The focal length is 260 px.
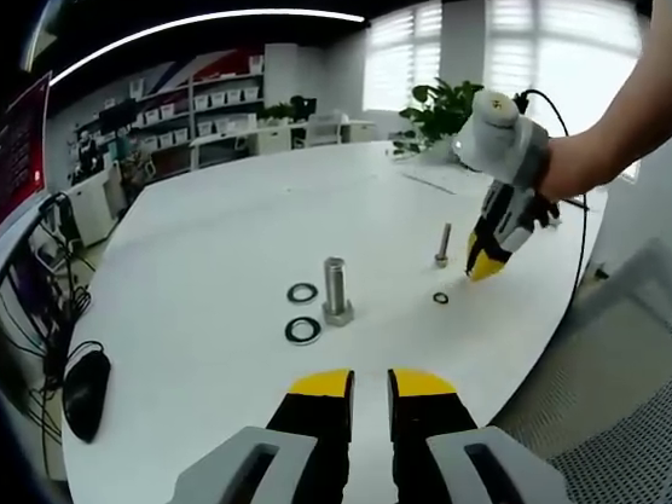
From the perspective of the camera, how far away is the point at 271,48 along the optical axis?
11.939ft

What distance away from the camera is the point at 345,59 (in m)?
3.660

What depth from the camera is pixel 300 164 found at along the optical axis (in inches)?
33.26

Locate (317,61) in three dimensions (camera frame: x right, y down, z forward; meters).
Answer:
(-0.497, -3.762, 4.034)

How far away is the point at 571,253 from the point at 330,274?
18.75 inches

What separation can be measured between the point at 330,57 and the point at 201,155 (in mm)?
3056

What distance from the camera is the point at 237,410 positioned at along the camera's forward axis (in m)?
0.172

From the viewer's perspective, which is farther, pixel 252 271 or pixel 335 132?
pixel 335 132

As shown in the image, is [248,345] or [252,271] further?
[252,271]

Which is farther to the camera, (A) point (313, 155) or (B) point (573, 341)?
(A) point (313, 155)

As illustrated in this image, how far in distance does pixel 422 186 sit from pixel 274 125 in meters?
2.909

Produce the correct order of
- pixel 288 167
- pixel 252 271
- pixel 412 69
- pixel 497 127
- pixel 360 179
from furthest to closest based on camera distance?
pixel 412 69 > pixel 288 167 > pixel 360 179 > pixel 252 271 > pixel 497 127

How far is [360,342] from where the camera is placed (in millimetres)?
233

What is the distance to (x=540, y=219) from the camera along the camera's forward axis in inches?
7.57

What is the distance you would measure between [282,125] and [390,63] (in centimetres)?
181.9

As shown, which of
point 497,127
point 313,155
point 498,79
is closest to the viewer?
point 497,127

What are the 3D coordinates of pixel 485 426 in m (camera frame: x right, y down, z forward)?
(0.114, 0.140, 0.143)

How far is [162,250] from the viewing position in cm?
39.4

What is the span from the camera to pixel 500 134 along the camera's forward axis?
155 mm

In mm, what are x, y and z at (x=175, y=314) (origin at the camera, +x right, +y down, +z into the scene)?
(-200, 74, 264)

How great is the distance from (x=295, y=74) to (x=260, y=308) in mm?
5182

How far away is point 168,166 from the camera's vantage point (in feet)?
12.567

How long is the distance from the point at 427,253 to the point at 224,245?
0.322 metres
